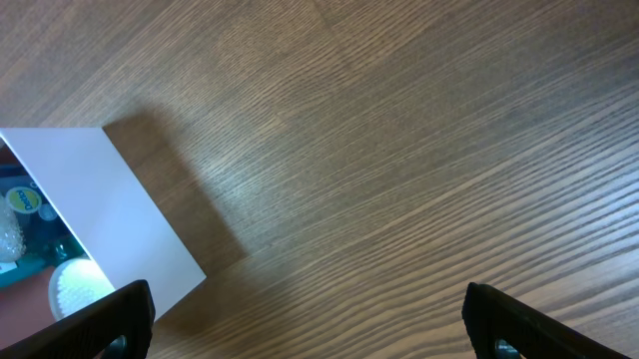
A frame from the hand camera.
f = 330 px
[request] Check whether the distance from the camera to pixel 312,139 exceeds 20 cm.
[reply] Yes
